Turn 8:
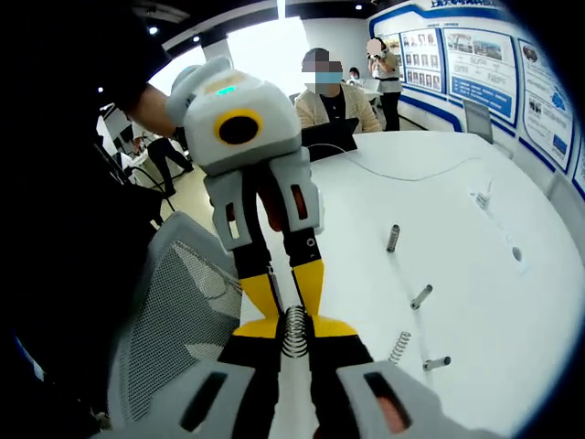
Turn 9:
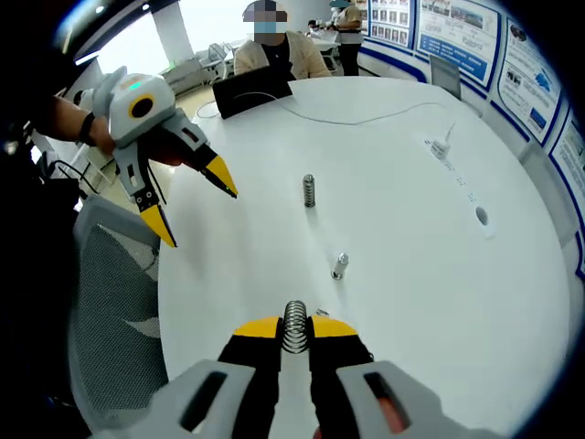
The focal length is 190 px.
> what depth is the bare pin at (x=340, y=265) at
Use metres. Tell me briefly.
Maybe 0.187 meters.
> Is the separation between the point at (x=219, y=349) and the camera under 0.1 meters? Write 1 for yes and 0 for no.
0
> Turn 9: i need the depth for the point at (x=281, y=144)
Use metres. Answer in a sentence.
The camera is 0.367 meters from the point at (x=281, y=144).
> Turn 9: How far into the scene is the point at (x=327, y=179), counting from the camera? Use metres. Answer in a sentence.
The point at (x=327, y=179) sits about 0.309 meters away.
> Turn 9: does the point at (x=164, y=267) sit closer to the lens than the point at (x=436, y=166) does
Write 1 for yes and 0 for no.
1
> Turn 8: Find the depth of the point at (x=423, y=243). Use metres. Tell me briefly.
Roughly 0.305 meters from the viewpoint.
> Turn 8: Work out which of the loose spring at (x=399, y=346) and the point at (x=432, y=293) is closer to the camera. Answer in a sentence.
The closer one is the loose spring at (x=399, y=346).
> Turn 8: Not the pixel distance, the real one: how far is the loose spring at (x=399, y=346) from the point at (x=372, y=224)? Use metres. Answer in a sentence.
It's about 0.236 meters.
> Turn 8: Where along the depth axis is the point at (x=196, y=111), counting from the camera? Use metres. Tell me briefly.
Looks like 0.078 meters.
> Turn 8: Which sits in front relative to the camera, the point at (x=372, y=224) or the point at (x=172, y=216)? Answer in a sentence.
It looks like the point at (x=172, y=216) is nearer.
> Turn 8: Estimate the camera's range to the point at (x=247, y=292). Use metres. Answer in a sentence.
The point at (x=247, y=292) sits about 0.125 meters away.
